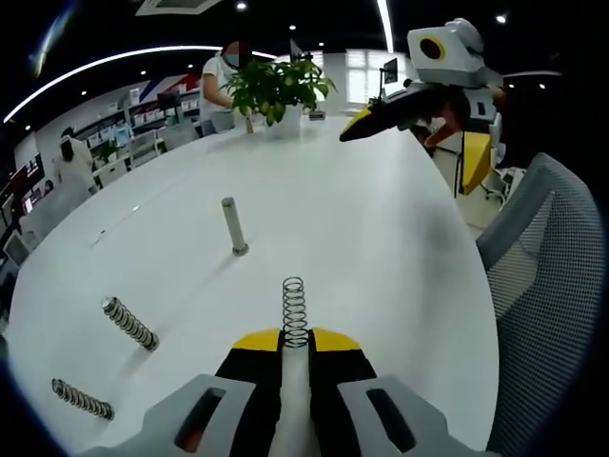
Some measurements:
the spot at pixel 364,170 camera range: 369 mm
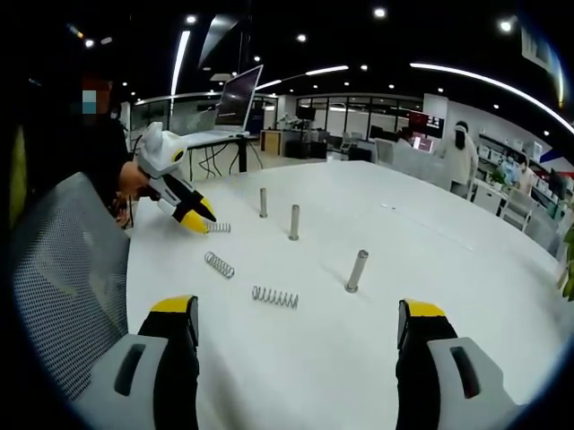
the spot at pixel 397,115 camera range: 4627 mm
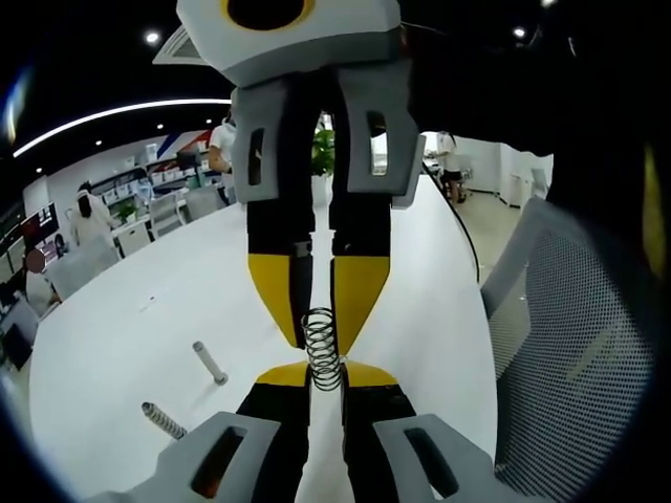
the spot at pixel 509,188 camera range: 3145 mm
